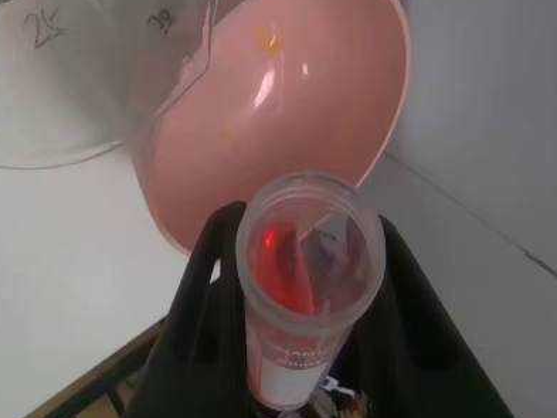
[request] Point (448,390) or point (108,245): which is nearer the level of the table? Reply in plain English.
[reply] It's point (108,245).
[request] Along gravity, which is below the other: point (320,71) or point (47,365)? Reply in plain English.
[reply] Point (47,365) is lower.
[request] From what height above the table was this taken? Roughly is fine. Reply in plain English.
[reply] It's 21 cm up.
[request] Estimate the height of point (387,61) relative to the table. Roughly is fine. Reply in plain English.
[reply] It's 6 cm up.
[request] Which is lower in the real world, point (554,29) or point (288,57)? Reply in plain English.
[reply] It's point (288,57).
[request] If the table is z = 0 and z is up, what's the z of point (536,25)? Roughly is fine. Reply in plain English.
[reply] Its height is 10 cm.
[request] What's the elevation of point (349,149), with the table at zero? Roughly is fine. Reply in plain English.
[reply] Its height is 6 cm.
